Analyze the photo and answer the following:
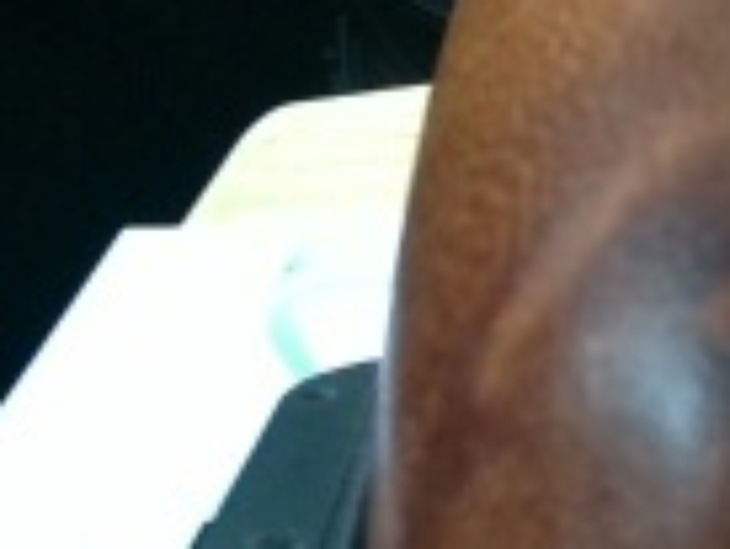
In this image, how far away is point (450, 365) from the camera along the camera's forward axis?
64 millimetres

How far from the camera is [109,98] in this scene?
1.313 metres

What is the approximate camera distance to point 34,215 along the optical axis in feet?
4.137

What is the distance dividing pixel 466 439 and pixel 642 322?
0.038 feet

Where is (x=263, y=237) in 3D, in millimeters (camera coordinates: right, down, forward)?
(-39, -14, 482)

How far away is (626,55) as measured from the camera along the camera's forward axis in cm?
6.2

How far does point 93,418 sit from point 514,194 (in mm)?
424

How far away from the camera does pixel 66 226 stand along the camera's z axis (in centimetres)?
128.4

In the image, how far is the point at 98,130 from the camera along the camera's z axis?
1304 mm

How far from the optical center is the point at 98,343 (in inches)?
19.84

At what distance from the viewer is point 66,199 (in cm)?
128.3

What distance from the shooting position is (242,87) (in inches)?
55.44

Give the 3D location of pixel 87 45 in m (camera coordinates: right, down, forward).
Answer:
(-0.282, -0.235, 1.294)

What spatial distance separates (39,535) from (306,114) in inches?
9.10

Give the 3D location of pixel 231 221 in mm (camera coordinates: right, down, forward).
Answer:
(-56, -22, 529)
